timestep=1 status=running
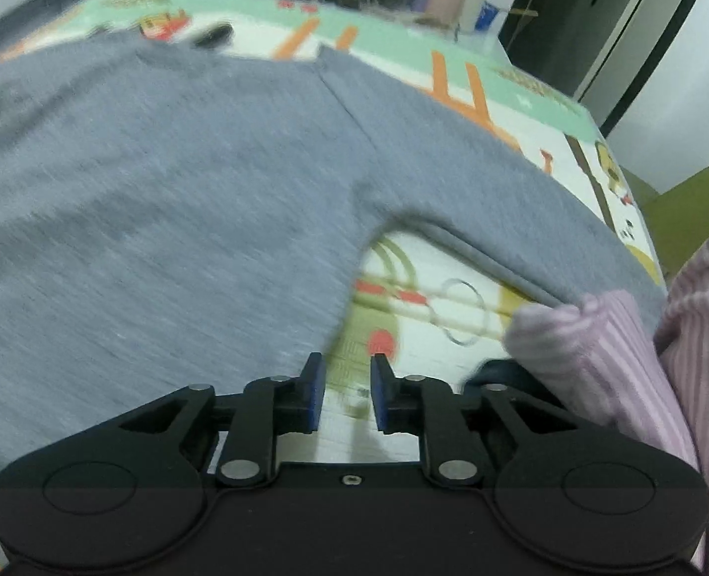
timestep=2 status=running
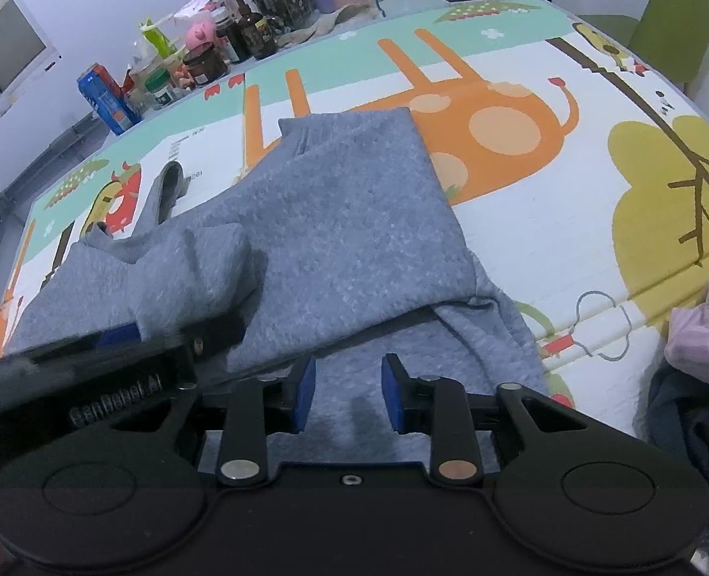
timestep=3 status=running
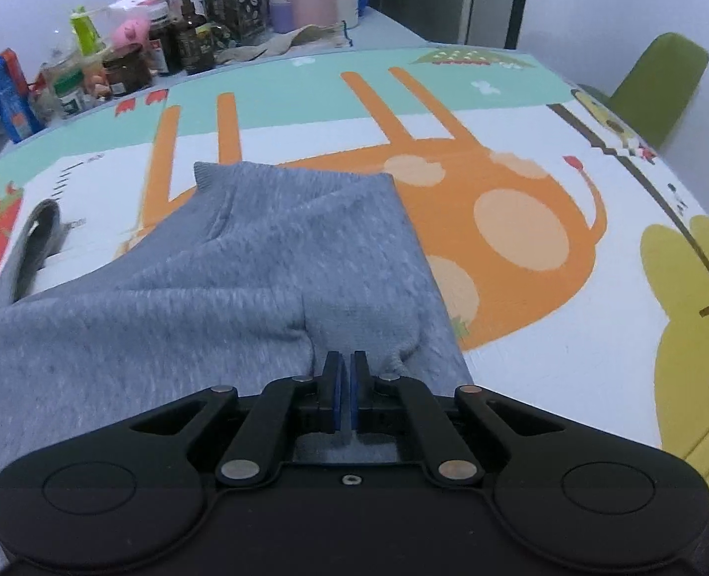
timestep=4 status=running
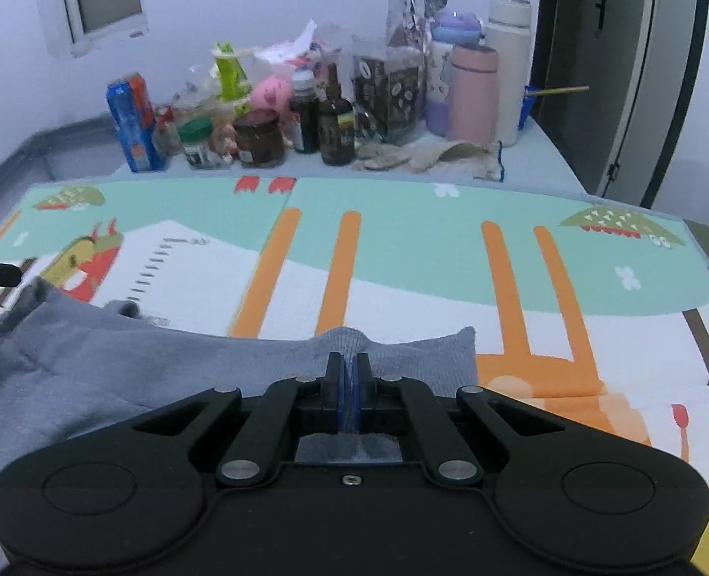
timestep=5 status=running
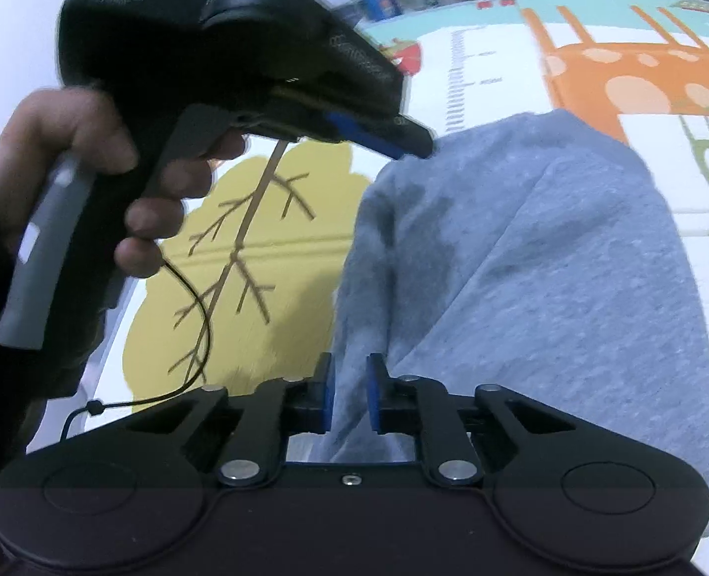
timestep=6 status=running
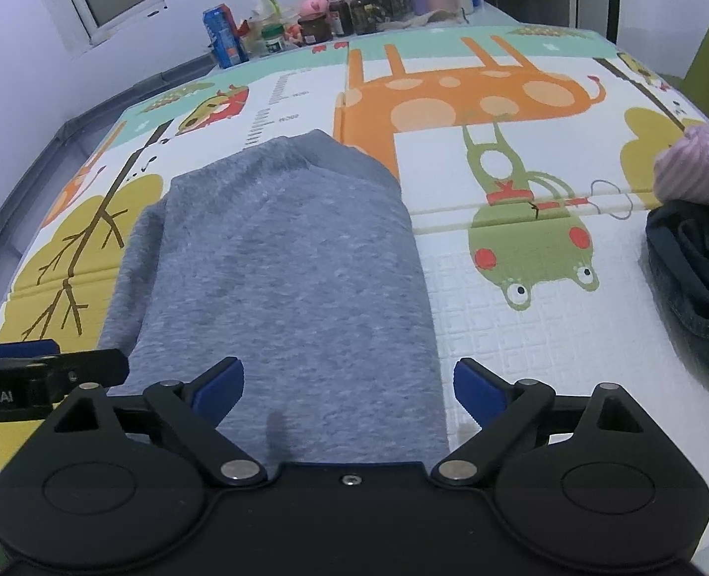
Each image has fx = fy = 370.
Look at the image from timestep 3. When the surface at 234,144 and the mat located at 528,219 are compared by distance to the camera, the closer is the mat located at 528,219.
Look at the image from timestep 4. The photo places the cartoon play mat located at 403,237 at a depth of 0.374 meters.
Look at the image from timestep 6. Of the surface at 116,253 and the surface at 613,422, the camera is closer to the surface at 613,422.
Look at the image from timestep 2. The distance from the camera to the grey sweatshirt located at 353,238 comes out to 0.292 meters.
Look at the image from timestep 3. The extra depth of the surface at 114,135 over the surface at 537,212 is 0.096 meters.
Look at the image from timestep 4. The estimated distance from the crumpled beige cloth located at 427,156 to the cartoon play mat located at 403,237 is 0.177 meters.
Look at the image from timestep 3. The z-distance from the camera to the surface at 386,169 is 0.284 meters.
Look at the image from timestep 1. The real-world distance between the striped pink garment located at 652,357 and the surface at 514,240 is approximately 0.193 meters.
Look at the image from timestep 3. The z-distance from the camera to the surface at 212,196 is 0.231 meters.
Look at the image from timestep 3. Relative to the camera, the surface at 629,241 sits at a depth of 0.240 meters.
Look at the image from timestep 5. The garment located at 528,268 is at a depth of 0.203 meters.
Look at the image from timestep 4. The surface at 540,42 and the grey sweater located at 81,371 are 1.324 meters apart.
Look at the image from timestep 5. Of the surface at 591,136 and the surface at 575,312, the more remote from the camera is the surface at 591,136.
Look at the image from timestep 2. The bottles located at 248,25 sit 0.521 meters from the camera.
